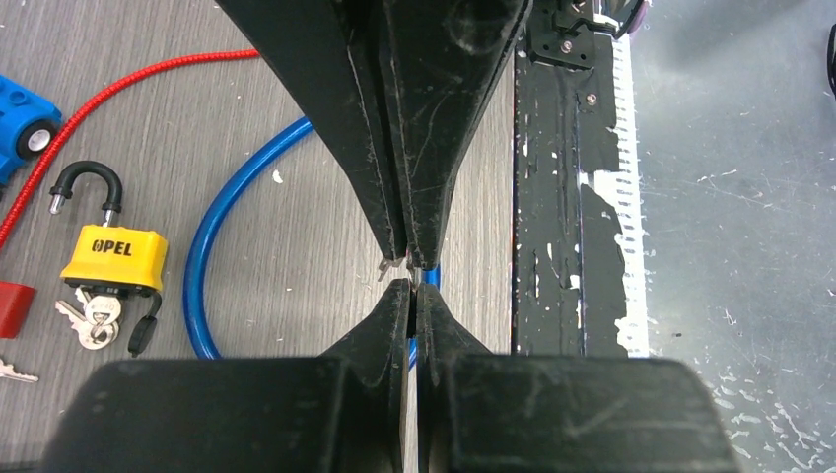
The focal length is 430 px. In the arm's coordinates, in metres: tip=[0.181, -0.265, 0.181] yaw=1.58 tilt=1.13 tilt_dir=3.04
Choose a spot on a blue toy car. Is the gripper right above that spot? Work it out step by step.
Blue toy car: pixel (30, 115)
Spot straight below the gripper: (357, 317)
Error right in the picture ≈ -0.205 m
Error up in the picture ≈ 0.115 m
Picture right, in the arm's axes = (cos(yaw), sin(yaw)) = (cos(1.58), sin(1.58)) = (-0.009, 1.000)
Picture up, in the arm's axes = (-sin(yaw), cos(yaw)) = (-1.000, -0.009)
Move = error right × picture right + error up × picture up = -0.205 × (-0.009, 1.000) + 0.115 × (-1.000, -0.009) = (-0.113, -0.206) m
New position = tip + move = (0.181, -0.265) + (-0.113, -0.206) = (0.068, -0.471) m
Distance to move = √((-0.113)² + (-0.206)²) = 0.235 m
Lined up (within 0.02 m)? 0.235 ≥ 0.02, so no
